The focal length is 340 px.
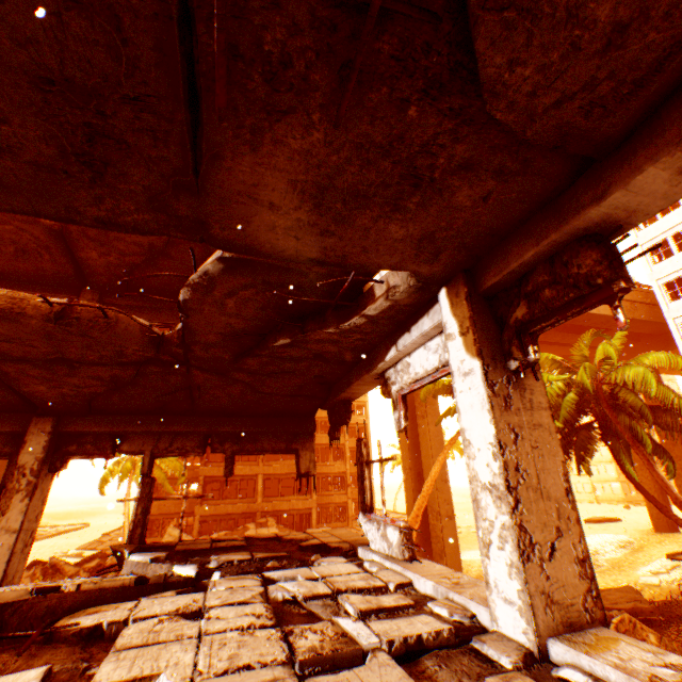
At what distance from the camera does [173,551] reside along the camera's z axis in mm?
5383

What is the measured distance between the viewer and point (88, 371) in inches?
200

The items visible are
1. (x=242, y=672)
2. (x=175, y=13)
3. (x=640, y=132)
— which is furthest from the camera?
(x=242, y=672)

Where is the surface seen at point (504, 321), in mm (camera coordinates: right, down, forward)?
(1326, -160, 2764)

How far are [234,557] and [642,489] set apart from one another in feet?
65.3

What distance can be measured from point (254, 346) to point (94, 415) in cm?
395

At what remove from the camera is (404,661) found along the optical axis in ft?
7.29

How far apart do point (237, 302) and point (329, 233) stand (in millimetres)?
2028

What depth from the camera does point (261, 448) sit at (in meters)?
7.20

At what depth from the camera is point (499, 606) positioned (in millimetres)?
2281

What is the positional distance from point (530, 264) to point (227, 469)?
21.1 ft

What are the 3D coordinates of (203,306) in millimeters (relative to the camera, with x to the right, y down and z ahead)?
(-1641, -412, 4055)

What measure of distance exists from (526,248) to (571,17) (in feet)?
4.45

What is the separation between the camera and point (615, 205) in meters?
1.95

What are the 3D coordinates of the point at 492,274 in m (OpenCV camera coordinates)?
(1.20, -0.53, 2.69)

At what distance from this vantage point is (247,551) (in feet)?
16.1

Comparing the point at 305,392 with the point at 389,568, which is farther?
the point at 305,392

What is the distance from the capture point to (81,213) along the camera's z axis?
86.9 inches

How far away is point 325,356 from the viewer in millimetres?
5105

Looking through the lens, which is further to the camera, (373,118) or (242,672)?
(242,672)

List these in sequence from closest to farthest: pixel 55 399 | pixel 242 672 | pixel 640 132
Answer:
pixel 640 132
pixel 242 672
pixel 55 399

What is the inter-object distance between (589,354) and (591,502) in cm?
4030

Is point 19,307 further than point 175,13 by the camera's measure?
Yes
